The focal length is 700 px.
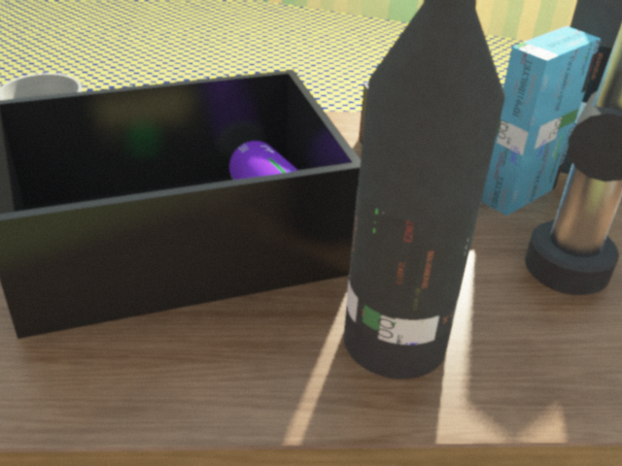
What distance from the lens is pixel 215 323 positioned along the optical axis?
600mm

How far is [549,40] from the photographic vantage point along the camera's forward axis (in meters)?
0.678

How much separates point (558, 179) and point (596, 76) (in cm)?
12.4

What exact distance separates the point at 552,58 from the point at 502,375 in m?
0.293

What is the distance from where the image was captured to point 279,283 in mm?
635

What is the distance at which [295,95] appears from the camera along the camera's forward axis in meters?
0.716

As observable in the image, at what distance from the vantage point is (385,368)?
55.4cm

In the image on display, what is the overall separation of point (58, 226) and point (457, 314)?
344mm

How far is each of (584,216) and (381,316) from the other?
0.221 meters

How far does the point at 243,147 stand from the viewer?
28.64 inches

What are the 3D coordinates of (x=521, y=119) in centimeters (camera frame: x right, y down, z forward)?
(20.5, -11.1, 68.5)

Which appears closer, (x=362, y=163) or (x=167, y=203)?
(x=362, y=163)

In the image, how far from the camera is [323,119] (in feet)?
2.129

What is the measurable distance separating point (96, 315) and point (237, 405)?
0.494 ft

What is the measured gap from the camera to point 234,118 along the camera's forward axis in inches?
29.09

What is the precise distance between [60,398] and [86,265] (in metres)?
0.104

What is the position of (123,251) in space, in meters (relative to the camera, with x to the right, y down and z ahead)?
(-0.150, 0.015, 0.558)

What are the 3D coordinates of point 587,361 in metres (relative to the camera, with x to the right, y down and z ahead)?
(0.230, 0.107, 0.583)

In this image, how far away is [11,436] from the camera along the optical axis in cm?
50.0
